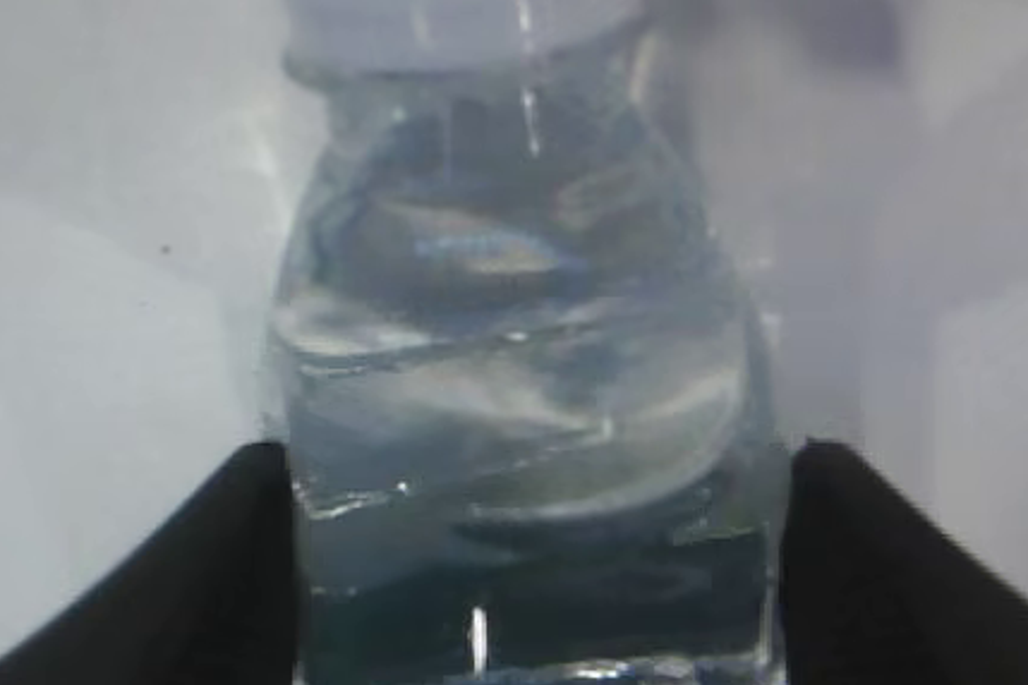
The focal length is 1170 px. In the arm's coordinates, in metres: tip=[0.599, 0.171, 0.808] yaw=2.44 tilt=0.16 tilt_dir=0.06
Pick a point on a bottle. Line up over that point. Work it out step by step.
Bottle: at (533, 228)
Where the gripper would land: (544, 531)
Gap right in the picture ≈ -0.004 m
Gap up in the picture ≈ 0.026 m
Picture right, in the arm's axes = (cos(yaw), sin(yaw)) = (cos(2.44), sin(2.44)) = (-0.764, 0.645)
Picture up, in the arm's axes = (-sin(yaw), cos(yaw)) = (-0.645, -0.764)
Move = gap right * picture right + gap up * picture up = -0.004 * (-0.764, 0.645) + 0.026 * (-0.645, -0.764) = (-0.014, -0.022) m
Goal = tip + move = (0.599, 0.171) + (-0.014, -0.022) = (0.585, 0.149) m
Length of the move = sqrt((-0.014)^2 + (-0.022)^2) = 0.026 m
Lined up already (within 0.02 m)? 0.026 >= 0.02, so no
